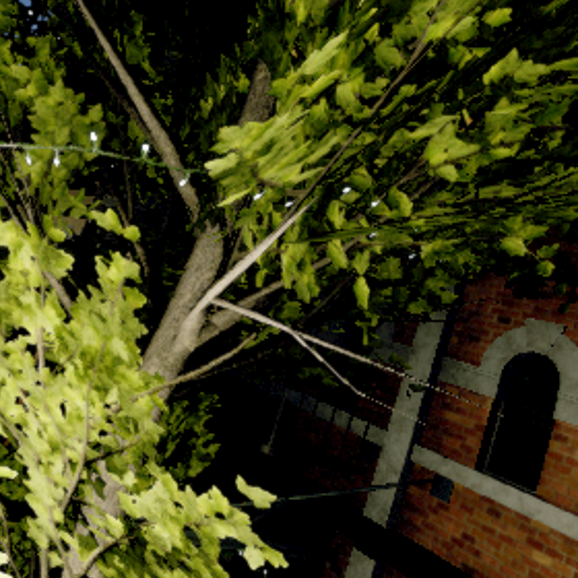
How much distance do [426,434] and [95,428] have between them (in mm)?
4900

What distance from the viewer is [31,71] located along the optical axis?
364 cm

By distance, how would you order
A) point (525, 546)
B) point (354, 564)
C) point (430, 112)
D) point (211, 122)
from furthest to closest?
point (354, 564)
point (525, 546)
point (211, 122)
point (430, 112)

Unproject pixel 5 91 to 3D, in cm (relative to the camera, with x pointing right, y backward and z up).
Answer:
(-161, -343, 112)

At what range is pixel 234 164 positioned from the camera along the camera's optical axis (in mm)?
1366

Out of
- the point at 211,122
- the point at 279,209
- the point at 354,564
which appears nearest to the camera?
the point at 279,209

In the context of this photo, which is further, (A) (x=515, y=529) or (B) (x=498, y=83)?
(A) (x=515, y=529)

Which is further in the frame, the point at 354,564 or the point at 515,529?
the point at 354,564

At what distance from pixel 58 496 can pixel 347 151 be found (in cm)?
219

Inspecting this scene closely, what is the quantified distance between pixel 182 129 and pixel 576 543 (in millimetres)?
4447

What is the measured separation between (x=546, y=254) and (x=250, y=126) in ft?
6.22

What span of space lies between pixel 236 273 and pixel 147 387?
1.78 feet

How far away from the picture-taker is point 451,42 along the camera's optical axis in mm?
2245

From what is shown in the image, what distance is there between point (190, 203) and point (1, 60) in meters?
1.31

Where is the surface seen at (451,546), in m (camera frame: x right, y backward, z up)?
(1.35, -6.62, -2.26)

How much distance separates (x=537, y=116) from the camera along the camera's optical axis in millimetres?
2421

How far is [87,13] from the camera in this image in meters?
2.98

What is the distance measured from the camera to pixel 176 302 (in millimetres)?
3710

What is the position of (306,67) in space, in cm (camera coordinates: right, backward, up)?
(3, -114, 39)

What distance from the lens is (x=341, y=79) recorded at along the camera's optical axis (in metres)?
1.95

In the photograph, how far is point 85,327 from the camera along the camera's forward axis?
2500 millimetres

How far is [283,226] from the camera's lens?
7.15 feet
